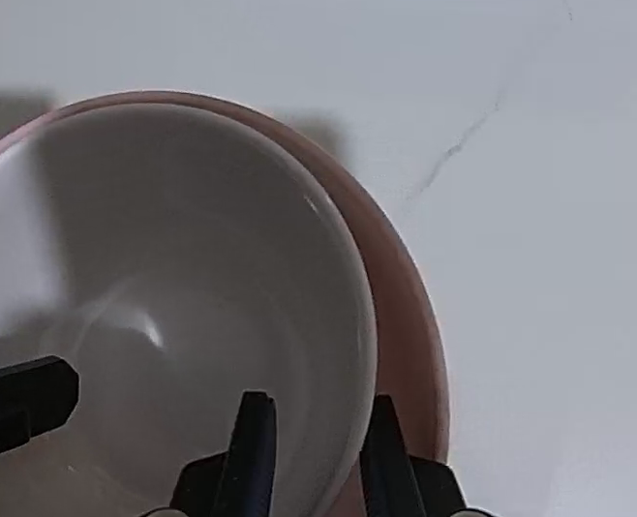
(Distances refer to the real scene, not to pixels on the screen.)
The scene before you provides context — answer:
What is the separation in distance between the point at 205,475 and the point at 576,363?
5.56 inches

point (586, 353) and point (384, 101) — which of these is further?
point (384, 101)

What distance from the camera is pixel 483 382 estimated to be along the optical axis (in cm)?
18.9

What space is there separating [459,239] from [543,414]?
0.067 m

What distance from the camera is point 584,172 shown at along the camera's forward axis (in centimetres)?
20.2

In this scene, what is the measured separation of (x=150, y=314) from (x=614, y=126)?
0.179 meters

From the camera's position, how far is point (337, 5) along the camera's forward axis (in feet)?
0.763

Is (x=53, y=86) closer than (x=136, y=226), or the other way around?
(x=136, y=226)

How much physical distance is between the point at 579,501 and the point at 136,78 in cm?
23.6

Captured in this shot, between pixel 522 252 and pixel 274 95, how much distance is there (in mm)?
110

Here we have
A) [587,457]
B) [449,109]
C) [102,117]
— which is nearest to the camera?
[102,117]

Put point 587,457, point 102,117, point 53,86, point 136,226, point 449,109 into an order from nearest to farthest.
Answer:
point 102,117 → point 136,226 → point 587,457 → point 449,109 → point 53,86

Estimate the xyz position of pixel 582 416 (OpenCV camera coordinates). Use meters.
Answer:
(0.089, 0.053, 0.181)

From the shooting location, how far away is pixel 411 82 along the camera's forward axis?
219 millimetres

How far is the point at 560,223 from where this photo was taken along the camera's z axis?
7.81 inches

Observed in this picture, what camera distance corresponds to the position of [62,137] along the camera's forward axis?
0.440 feet

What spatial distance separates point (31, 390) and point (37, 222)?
4.5 cm

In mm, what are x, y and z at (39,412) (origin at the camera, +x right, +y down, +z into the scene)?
(-66, 37, 127)

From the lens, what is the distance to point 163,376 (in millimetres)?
165

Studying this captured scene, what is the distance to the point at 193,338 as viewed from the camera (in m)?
0.164

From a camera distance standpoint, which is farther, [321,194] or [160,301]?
[160,301]

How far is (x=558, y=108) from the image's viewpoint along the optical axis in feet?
0.686

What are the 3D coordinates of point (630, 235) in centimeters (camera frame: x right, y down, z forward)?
(11.3, -0.8, 19.4)
